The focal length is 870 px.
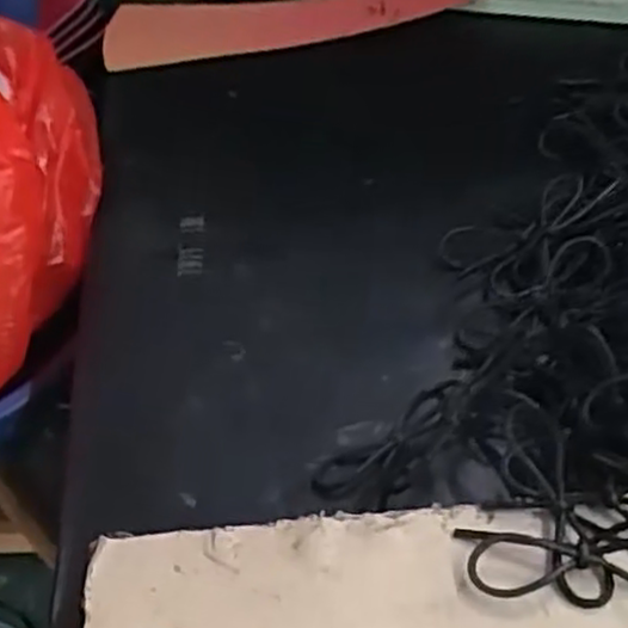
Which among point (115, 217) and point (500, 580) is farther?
point (115, 217)

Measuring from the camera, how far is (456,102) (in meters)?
0.526

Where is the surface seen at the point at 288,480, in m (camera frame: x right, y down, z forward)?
(-0.011, 0.068, 0.343)

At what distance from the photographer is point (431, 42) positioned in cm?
57.5

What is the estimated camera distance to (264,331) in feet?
1.317

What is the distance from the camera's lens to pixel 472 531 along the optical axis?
0.296 metres

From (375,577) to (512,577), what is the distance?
4.6cm

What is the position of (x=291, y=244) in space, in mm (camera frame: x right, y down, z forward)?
(-12, -34, 456)

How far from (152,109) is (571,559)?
0.373m

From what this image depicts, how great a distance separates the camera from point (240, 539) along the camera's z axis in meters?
0.295

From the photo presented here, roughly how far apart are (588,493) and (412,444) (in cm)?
7.3

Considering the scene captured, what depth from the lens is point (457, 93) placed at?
531 mm

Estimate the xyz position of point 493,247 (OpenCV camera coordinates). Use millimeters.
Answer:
(84, -29, 426)

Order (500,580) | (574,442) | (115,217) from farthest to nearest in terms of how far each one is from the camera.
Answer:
1. (115,217)
2. (574,442)
3. (500,580)

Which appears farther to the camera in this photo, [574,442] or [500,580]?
[574,442]

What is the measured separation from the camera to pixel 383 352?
1.288ft

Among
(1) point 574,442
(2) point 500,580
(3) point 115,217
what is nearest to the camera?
(2) point 500,580

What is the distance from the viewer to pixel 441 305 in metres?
0.413

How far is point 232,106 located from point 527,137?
17.2cm

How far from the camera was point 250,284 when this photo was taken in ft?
1.386

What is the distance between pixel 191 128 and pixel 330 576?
31.5 cm

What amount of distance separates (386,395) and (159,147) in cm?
22.5
